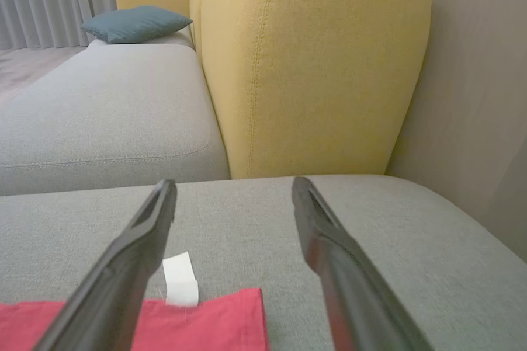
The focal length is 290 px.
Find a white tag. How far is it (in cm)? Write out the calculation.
Location: (180, 280)
Opposite edges: (165, 281), (195, 278)
Size in the image = sqrt((195 - 165)^2 + (281 - 278)^2) = 30 px
Physical size ≈ 2.6 cm
Depth = focal length * physical size / size in the image = 290 * 2.6 / 30 = 25.1 cm
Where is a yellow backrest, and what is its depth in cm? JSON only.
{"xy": [311, 59], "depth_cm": 42.5}
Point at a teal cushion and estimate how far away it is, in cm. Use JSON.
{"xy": [136, 23], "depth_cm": 146.6}
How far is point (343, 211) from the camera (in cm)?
35.0
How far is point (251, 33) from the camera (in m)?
0.43
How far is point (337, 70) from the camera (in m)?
0.44
